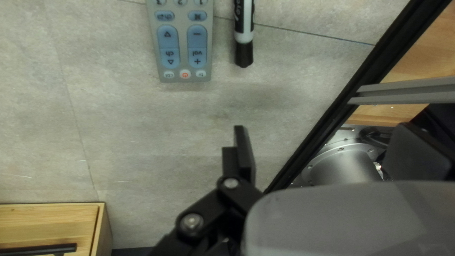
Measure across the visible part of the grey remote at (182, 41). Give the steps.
Physical size: about 4.6 cm
Opposite edges: (153, 41), (211, 41)
Apparent size = 211 - 153 = 58 px
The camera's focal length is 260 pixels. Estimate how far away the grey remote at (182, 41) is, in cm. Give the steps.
Depth = focal length * physical size / apparent size = 260 * 4.6 / 58 = 20.6 cm
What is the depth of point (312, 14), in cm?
22.0
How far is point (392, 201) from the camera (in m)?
0.076
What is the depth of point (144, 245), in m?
0.630
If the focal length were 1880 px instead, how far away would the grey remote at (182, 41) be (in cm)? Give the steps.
Depth = focal length * physical size / apparent size = 1880 * 4.6 / 58 = 149.1 cm
